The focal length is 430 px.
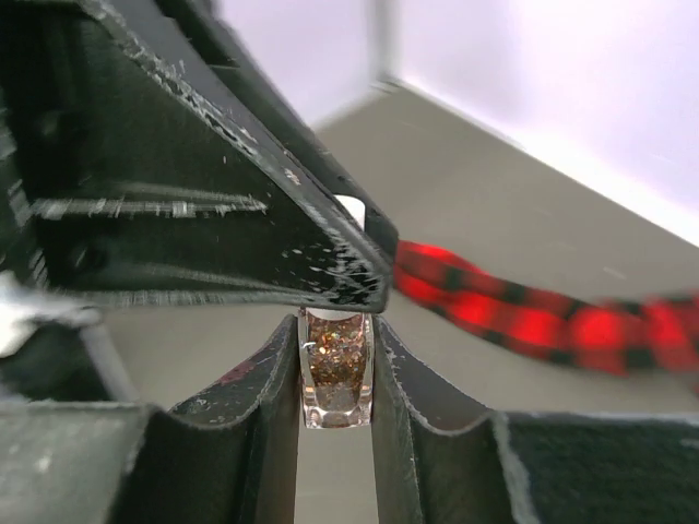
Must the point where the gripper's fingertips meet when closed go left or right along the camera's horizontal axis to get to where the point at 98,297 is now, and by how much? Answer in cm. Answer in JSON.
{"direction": "left", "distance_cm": 5.7}

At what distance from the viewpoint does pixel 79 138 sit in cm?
9.3

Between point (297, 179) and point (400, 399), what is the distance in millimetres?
52

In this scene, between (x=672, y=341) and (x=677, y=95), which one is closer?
(x=672, y=341)

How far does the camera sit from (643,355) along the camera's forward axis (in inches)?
17.42

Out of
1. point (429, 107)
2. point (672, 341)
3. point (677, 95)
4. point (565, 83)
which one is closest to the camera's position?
point (672, 341)

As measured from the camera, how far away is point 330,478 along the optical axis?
0.452 meters

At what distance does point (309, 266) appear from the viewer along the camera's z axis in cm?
10.4

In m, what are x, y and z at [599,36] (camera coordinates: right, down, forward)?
(0.335, -0.308, 0.568)

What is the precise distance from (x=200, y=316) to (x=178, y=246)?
20.63 inches

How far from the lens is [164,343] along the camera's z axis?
1.885ft

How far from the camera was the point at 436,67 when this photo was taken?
0.828m

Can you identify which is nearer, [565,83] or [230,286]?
[230,286]

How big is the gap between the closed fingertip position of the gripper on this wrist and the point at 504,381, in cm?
40.8

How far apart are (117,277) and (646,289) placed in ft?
2.054

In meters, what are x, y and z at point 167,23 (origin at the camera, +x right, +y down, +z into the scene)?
(-0.038, -0.051, 0.090)

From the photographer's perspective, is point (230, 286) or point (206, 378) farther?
point (206, 378)

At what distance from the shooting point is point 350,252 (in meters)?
0.101

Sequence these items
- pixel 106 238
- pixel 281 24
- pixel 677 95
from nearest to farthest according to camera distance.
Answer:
pixel 106 238 → pixel 677 95 → pixel 281 24

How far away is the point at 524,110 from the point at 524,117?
1.2cm

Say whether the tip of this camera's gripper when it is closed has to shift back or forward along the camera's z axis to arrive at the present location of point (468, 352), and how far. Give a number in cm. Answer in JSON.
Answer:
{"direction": "forward", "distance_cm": 37.3}

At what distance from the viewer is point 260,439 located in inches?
2.30

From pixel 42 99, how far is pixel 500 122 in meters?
0.797

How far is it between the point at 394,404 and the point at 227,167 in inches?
2.39

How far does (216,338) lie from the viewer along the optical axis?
570 millimetres

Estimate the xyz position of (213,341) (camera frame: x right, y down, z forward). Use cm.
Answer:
(-18.0, 10.0, 56.8)

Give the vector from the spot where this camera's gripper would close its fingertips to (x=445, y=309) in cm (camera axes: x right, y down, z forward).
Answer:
(12.7, 3.6, 40.1)
